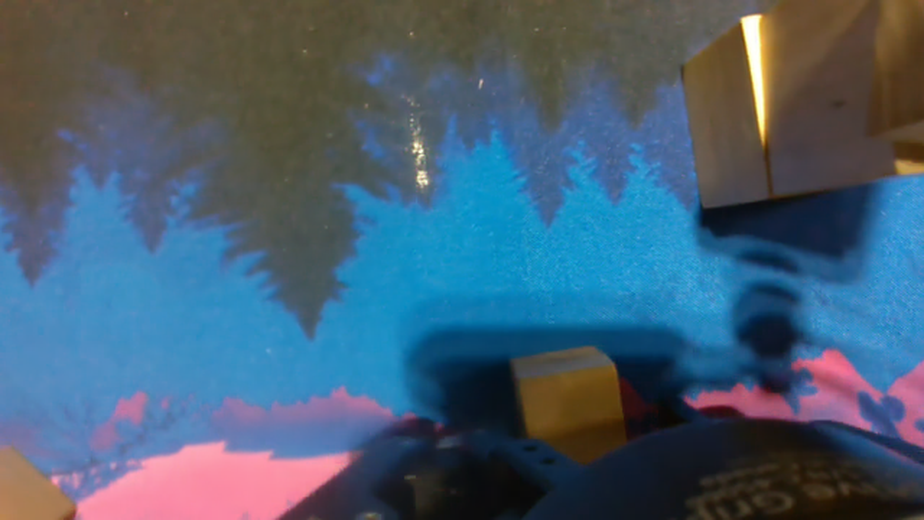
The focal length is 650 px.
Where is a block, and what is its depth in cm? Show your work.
Pixel: (566, 380)
Endpoints: (522, 416), (620, 398)
Apparent size = sqrt((620 - 522)^2 + (416 - 398)^2) = 100 px
True size: about 3.0 cm
Distance from the camera = focal length * true size / apparent size = 650 * 3.0 / 100 = 19.5 cm
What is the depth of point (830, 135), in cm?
15.1
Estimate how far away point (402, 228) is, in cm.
22.1
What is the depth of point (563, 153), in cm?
22.4
